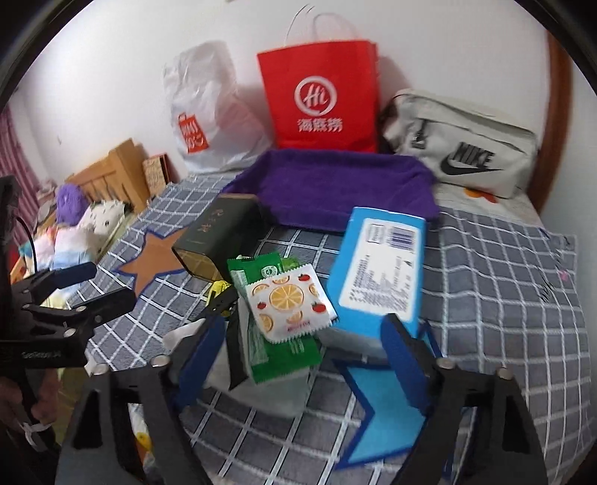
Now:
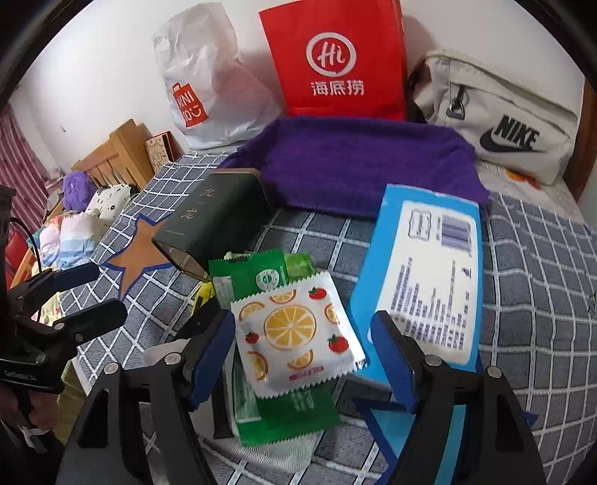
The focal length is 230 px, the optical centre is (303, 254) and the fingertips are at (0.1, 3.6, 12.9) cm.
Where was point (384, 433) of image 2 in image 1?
[359, 385]
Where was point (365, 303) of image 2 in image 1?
[335, 286]
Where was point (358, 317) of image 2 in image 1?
[331, 292]
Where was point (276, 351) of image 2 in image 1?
[278, 313]
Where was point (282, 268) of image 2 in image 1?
[279, 265]
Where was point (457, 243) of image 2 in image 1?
[403, 245]
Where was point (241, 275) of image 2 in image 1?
[250, 269]
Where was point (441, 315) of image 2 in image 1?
[389, 290]
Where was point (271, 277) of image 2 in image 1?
[272, 270]
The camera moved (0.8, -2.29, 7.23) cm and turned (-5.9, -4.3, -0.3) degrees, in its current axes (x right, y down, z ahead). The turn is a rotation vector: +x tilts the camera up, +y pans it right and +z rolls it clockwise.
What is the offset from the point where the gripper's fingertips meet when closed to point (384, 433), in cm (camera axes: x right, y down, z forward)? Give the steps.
Same point in image 1: (359, 385)
Lens distortion: too large to triangulate
Estimated depth ≈ 11.9 cm
Right of the camera ≈ 5.8 cm
Down from the camera ≈ 12.7 cm
From the fingertips = (right, down, depth) − fingertips = (5.8, 12.7, 11.9) − (0.1, 3.6, 12.9) = (5.7, 9.1, -1.0) cm
Between the fingers? no
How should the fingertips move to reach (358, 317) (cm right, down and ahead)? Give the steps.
Same point in image 1: (331, 292)
Lens distortion: small
Corrected for the turn = (331, 292) rotated by (5.9, 4.3, 0.3) degrees = (348, 268)
Shift in y = 268 − 317 = -49 px
Pixels from centre = 268 − 254 = 14 px
Depth = (focal length × move down − pixels from centre × move ahead) / shift = (230 × (-2.29) − 14 × 7.23) / (-49) = (-526.7 − 101.22) / (-49) = -627.92 / (-49) = 12.8 cm
Right of the camera ≈ 3.2 cm
Down from the camera ≈ 3.7 cm
From the fingertips = (right, down, depth) − fingertips = (3.2, 3.7, 12.8) − (0.1, 3.6, 12.9) = (3.1, 0.1, -0.1) cm
Between the fingers? maybe
